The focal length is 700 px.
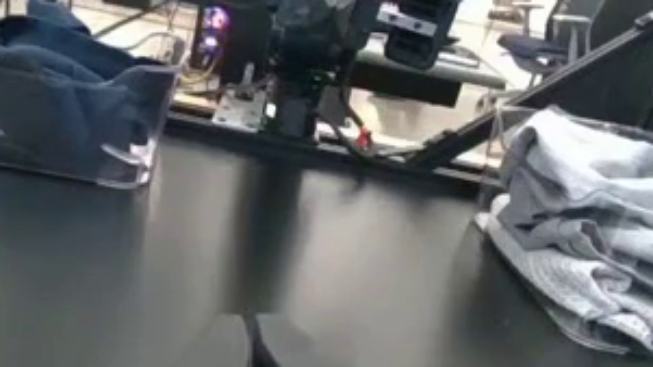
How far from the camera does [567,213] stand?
594mm

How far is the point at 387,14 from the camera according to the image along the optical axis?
0.61 metres

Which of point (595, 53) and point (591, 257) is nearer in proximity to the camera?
point (591, 257)

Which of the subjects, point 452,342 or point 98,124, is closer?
point 452,342

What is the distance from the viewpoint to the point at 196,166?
0.69 m

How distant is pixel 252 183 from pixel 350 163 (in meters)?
0.16

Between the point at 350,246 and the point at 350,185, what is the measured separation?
0.490 ft

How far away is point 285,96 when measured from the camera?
768 mm

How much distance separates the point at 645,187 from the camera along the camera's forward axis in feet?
1.82

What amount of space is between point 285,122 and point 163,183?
19.1cm

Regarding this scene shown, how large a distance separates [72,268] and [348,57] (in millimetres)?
390

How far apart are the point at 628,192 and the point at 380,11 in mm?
231

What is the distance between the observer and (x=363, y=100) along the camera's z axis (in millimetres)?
902

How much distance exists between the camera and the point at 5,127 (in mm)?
563

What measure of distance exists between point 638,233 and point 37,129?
0.47m

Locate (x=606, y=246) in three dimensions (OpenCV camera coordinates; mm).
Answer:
(202, 48, 568)

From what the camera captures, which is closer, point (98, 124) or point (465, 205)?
point (98, 124)

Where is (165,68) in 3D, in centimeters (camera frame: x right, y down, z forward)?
(-13.8, -9.9, 59.4)

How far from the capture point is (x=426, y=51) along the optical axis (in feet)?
2.04

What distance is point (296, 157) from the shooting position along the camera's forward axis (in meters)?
0.79

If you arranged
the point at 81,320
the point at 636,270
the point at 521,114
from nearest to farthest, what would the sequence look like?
the point at 81,320
the point at 636,270
the point at 521,114

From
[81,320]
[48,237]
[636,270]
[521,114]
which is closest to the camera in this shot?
[81,320]

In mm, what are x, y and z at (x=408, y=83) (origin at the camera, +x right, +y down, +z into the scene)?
(95, -120, 900)
